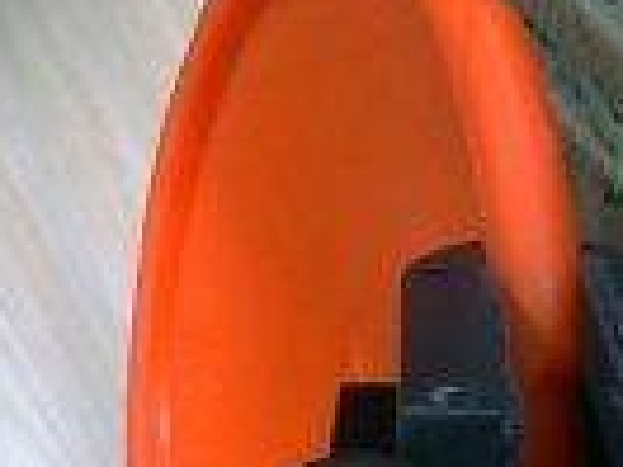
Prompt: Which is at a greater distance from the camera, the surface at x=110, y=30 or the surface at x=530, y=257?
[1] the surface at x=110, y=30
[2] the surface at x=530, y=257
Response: [1] the surface at x=110, y=30

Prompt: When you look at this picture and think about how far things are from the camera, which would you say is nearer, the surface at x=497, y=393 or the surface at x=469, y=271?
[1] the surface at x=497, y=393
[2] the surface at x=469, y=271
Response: [1] the surface at x=497, y=393

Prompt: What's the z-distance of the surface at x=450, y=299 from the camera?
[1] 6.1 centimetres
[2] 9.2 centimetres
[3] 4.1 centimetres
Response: [2] 9.2 centimetres

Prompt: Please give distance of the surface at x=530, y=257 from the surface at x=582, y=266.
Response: 0.8 centimetres.

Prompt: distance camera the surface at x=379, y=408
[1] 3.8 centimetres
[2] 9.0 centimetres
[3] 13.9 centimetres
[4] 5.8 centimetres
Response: [2] 9.0 centimetres

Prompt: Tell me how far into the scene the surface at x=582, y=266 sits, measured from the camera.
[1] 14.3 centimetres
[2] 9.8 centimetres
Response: [2] 9.8 centimetres

